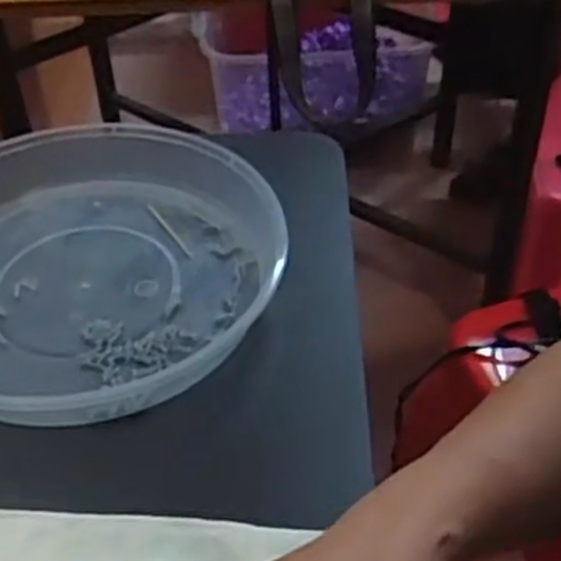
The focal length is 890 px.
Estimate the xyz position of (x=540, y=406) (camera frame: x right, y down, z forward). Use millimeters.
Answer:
(116, 56, 404)

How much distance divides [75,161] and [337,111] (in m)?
1.413

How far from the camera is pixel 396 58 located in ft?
6.447

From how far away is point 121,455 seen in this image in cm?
47.3

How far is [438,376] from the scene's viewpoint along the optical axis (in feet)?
2.827

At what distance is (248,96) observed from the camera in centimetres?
197.8

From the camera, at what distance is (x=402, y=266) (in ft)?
5.346

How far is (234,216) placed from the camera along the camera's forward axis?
55.8cm

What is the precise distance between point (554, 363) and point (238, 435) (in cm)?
16.9

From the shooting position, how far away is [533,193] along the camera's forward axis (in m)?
1.330

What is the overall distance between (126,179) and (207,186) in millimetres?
58

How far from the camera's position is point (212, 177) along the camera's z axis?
1.879 feet

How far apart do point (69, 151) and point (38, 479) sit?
226 millimetres

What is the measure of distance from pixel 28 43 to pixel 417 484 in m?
0.933

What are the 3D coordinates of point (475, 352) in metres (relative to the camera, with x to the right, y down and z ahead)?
(0.184, 0.068, 0.850)

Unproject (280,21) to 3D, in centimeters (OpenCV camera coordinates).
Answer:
(0.0, -25.1, 86.6)

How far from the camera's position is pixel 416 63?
2009 mm
